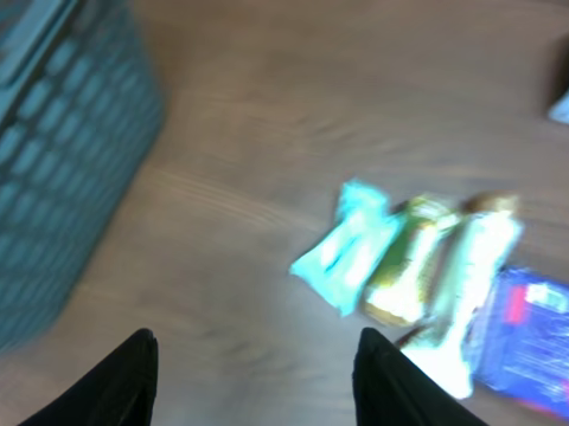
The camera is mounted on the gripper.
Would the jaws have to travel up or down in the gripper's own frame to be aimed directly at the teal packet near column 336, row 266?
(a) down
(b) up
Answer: a
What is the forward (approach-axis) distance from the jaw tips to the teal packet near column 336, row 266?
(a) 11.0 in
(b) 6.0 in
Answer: a
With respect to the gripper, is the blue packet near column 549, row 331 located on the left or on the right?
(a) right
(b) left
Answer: a
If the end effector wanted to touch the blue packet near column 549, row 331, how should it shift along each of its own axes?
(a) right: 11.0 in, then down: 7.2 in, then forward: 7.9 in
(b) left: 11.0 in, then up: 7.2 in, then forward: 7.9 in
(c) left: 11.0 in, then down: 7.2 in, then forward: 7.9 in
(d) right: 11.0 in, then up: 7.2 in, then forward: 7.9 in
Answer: a
